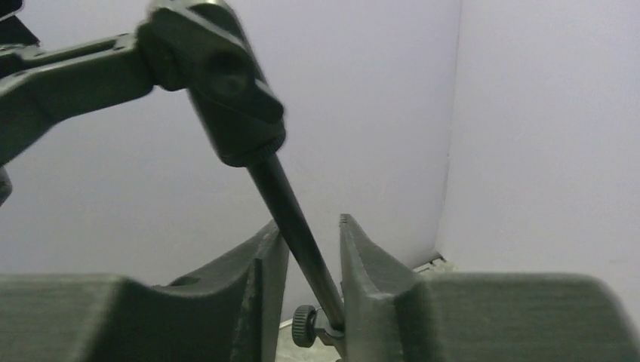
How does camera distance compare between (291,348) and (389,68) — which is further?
(291,348)

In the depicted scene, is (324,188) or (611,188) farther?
(324,188)

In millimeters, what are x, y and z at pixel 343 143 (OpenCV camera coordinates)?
(29, -61, 556)

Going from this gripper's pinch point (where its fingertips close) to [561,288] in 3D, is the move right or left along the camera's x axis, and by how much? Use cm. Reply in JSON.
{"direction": "right", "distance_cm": 3.0}

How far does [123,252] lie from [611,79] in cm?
68.1

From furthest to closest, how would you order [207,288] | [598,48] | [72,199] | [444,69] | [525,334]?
[444,69]
[72,199]
[598,48]
[207,288]
[525,334]

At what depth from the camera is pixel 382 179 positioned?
0.62 meters

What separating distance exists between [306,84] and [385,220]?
32.7 centimetres

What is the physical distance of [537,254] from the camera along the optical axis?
52.8 cm

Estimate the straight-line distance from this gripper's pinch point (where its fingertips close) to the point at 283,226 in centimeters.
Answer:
3.7

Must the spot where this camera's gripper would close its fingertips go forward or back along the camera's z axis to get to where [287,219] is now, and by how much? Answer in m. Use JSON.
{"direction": "back", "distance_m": 0.038}

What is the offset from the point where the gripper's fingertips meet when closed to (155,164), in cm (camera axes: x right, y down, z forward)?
(-22.9, -3.9, 29.9)

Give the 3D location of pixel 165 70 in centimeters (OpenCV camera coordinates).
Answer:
(-3.9, -2.6, 7.9)

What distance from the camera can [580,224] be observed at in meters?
0.45

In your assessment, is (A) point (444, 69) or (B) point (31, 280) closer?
(B) point (31, 280)

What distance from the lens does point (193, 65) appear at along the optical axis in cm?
7.6

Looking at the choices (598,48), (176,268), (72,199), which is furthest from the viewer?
(176,268)

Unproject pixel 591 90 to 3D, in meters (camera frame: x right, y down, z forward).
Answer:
(0.327, -0.109, 0.399)

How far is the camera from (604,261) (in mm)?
433

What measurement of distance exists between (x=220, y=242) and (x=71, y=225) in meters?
0.20

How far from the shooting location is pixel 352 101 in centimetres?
53.1

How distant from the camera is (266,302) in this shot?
0.302 ft

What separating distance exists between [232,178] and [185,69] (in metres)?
0.44

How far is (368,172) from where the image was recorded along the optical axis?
0.60 m

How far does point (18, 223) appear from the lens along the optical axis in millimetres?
412

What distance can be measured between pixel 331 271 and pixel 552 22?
0.54 meters

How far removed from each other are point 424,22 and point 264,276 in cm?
55.0
